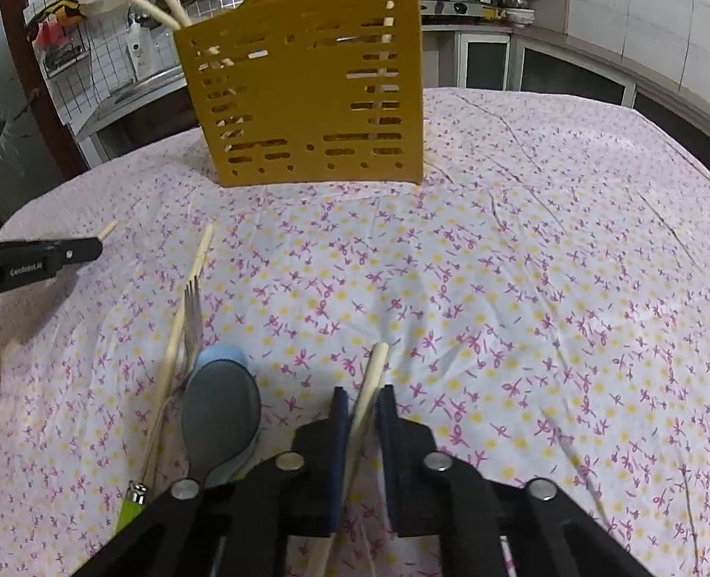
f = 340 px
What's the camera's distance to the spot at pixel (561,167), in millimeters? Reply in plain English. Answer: The camera is 216 mm from the spot at pixel (561,167).
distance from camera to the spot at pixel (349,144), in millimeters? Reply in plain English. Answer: Somewhere near 203 mm.
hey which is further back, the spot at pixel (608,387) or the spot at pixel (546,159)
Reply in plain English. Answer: The spot at pixel (546,159) is deeper.
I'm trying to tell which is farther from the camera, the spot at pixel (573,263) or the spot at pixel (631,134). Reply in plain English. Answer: The spot at pixel (631,134) lies farther out.
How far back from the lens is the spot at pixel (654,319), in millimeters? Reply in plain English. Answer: 125 mm.
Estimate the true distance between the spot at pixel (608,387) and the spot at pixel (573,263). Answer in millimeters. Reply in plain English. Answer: It comes to 71 mm.
